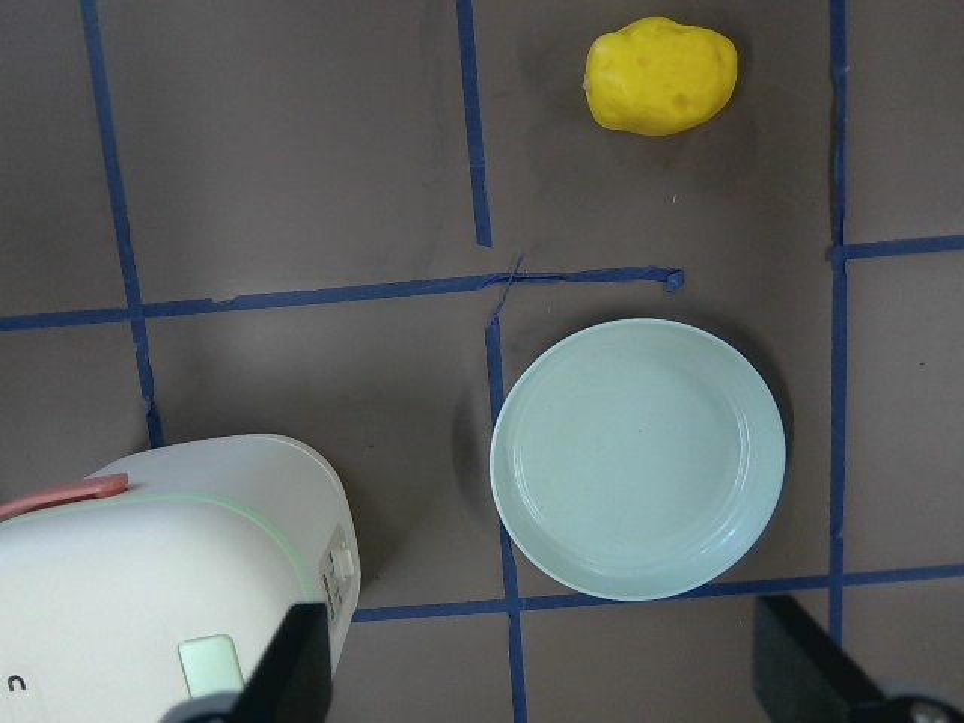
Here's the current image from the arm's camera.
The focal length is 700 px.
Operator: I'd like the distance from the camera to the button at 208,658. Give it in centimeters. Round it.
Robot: approximately 32 centimeters
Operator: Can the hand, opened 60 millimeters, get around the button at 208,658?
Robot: yes
